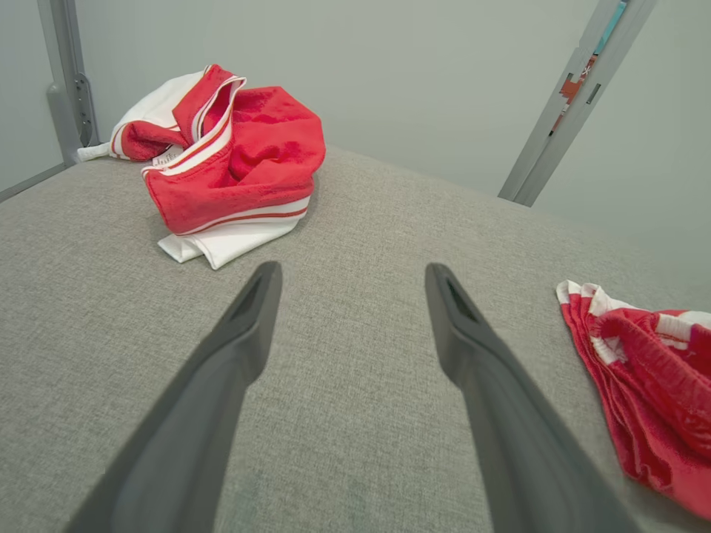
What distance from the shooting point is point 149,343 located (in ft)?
0.623

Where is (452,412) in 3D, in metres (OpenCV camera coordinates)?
(0.053, 0.080, 0.201)

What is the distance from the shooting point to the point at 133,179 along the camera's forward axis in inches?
11.84

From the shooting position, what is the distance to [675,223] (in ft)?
2.348

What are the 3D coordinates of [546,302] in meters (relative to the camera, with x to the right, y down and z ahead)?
(0.150, 0.028, 0.288)

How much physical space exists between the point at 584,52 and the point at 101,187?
72.3cm

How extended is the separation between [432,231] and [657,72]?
1.884 ft

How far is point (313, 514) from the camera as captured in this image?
0.156 metres

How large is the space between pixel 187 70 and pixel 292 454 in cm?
80.5

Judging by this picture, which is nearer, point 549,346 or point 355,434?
point 355,434

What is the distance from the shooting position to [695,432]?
190mm

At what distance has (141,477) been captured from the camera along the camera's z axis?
52mm

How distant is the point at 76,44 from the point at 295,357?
0.922m

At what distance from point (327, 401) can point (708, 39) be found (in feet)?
2.610

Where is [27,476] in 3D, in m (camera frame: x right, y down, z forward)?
(-0.135, 0.087, 0.140)

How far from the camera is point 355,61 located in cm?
65.4

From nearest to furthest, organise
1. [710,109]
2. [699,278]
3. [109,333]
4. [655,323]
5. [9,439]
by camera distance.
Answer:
[9,439] < [109,333] < [655,323] < [699,278] < [710,109]

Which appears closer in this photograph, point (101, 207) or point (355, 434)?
point (355, 434)

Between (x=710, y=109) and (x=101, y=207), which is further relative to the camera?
(x=710, y=109)

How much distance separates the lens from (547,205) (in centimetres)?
74.7

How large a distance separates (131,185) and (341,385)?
24.4 centimetres

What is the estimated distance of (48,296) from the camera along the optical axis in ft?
0.642

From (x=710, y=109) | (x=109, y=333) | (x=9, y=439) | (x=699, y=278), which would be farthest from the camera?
(x=710, y=109)
